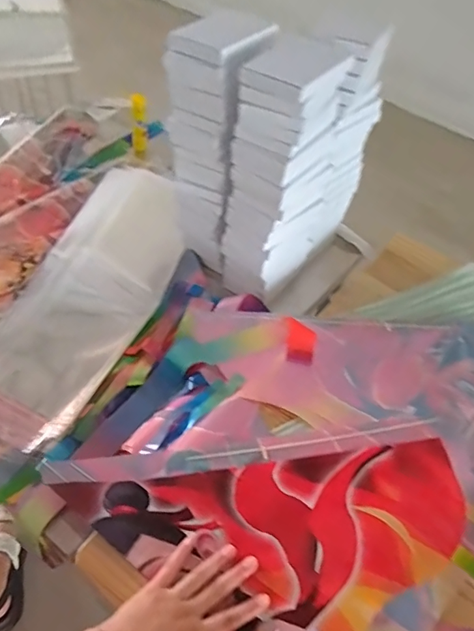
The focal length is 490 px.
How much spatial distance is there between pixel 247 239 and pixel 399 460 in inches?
14.56

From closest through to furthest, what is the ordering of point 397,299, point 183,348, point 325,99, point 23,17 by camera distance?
point 325,99 → point 183,348 → point 397,299 → point 23,17

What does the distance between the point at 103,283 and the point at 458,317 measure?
555 mm

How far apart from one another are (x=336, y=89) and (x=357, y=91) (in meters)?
0.056

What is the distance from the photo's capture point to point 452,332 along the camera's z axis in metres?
0.753

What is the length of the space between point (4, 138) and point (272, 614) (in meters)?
1.005

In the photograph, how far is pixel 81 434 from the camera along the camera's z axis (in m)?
0.635

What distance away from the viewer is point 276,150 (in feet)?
2.091

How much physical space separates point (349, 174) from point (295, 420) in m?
0.425

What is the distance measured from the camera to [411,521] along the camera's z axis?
55.3 cm

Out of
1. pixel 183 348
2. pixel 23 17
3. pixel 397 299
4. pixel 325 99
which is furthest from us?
pixel 23 17

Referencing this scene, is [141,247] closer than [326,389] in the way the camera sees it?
No

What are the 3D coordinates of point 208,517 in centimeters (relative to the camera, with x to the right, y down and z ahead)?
(-3.3, 23.0, 54.0)

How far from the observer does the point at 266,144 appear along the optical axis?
63.8cm

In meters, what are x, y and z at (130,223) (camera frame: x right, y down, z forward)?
(-0.195, -0.166, 0.898)

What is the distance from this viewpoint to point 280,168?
645 mm

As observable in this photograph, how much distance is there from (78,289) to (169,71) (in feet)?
1.096

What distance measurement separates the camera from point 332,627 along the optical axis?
0.482 m

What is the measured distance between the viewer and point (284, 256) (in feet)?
2.586

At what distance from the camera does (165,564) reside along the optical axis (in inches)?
19.54

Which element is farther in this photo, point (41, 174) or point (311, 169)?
point (41, 174)

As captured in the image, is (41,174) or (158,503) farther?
(41,174)

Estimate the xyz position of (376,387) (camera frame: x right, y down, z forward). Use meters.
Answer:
(0.190, 0.099, 0.675)
